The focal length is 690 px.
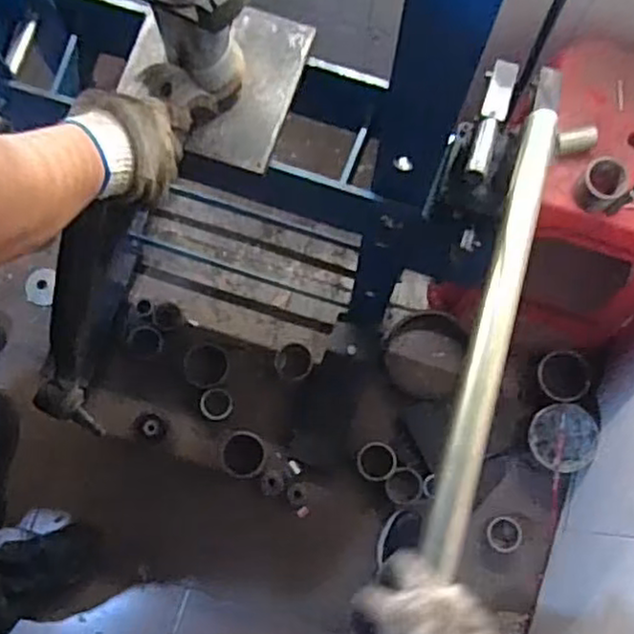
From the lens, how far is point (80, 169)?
0.544 metres

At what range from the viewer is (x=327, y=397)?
1.271m

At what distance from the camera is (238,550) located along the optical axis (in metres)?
1.235

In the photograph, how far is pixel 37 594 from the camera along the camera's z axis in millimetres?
1195

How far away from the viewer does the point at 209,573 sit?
1230mm

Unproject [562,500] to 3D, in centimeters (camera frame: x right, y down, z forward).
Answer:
(44.1, 32.9, 120.0)

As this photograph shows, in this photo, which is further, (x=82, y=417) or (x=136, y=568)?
(x=136, y=568)

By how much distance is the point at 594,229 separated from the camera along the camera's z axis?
3.050 feet

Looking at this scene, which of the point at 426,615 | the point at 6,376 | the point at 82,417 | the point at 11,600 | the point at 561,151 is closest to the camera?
the point at 426,615

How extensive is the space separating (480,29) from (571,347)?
0.816 metres

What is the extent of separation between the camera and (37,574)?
1205 mm

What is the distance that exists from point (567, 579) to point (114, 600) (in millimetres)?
797

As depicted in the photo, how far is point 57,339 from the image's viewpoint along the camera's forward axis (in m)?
0.721

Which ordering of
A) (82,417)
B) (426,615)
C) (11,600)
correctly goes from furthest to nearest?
1. (11,600)
2. (82,417)
3. (426,615)

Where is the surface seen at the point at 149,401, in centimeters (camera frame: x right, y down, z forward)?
(-31.5, 16.0, 128.9)

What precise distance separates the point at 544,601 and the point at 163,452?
0.733 metres

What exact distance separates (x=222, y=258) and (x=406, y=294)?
0.365m

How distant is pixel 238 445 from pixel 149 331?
27.7 cm

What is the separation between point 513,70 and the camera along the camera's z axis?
0.731 metres

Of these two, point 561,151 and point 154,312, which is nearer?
point 561,151

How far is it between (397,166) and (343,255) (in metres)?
0.609

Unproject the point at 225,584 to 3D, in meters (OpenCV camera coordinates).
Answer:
(-0.170, 0.493, 1.221)

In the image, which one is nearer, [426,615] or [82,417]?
[426,615]
